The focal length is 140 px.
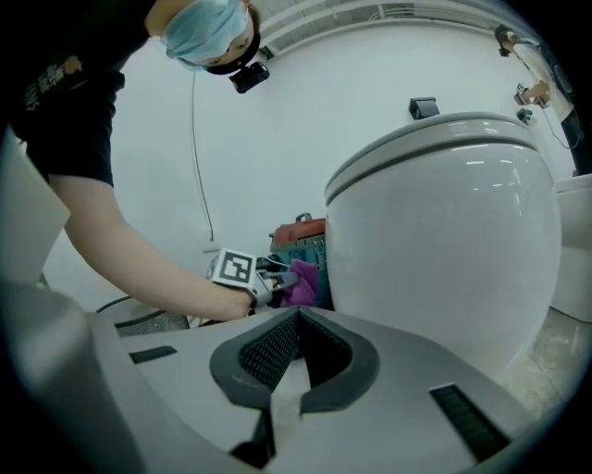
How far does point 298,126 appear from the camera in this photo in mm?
961

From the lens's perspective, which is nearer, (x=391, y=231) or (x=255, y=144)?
(x=391, y=231)

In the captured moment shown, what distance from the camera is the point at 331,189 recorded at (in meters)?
0.183

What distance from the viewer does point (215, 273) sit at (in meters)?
0.199

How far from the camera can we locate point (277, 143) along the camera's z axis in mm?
1050

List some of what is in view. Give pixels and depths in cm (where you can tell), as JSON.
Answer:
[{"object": "toilet", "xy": [445, 230]}, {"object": "cloth", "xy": [302, 281], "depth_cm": 32.8}]

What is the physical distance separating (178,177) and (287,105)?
114.7 cm

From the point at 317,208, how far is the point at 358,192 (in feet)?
2.713

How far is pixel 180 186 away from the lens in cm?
45.6

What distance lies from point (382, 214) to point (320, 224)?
1.675 feet

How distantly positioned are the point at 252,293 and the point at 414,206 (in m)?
0.239

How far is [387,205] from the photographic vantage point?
0.109 metres

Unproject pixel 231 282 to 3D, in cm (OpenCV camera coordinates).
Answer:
(-10.4, 7.6, 20.4)

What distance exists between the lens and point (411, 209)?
3.60 inches

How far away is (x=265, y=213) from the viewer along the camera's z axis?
0.876 metres

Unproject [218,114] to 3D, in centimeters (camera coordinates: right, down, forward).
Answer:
(-46.6, -71.7, 61.2)

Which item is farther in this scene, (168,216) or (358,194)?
(168,216)
